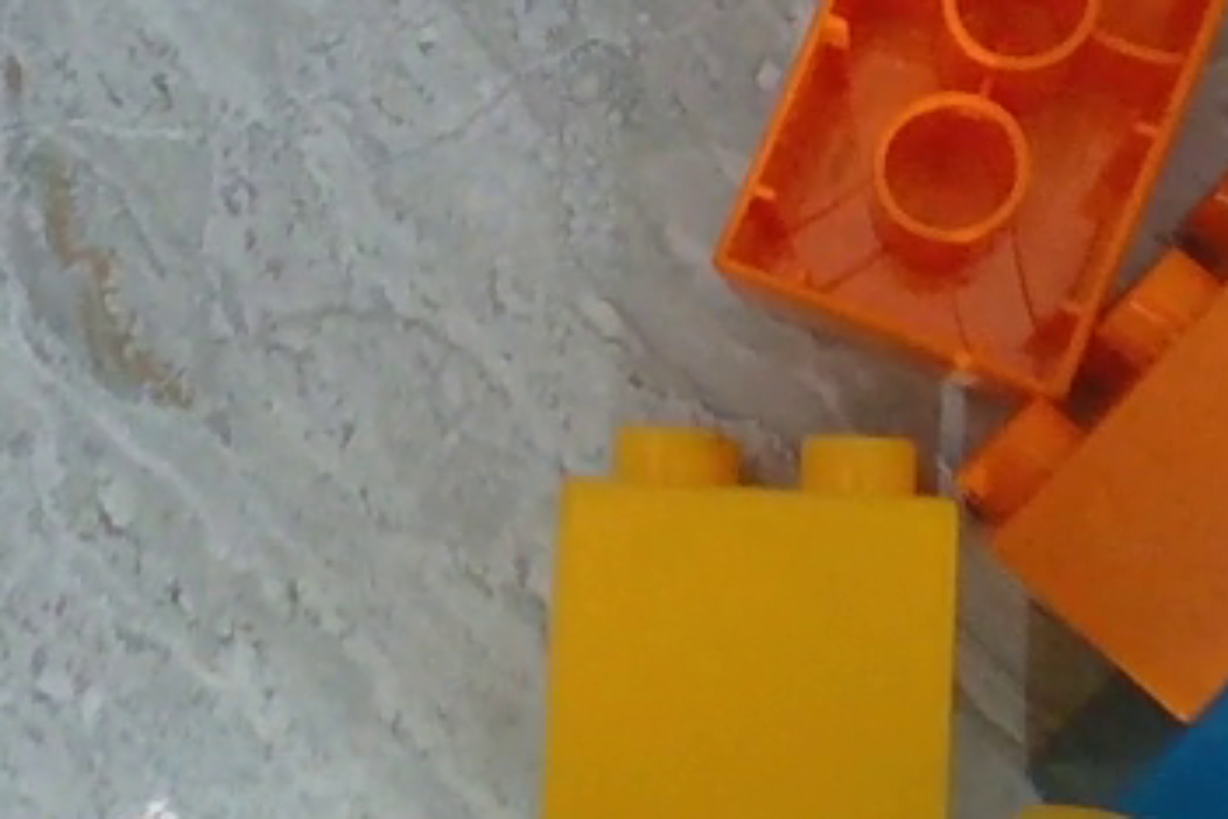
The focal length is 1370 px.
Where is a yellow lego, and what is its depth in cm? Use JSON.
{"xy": [750, 635], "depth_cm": 10.7}
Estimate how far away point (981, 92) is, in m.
0.119
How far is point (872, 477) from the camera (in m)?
0.109
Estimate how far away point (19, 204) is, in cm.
15.9
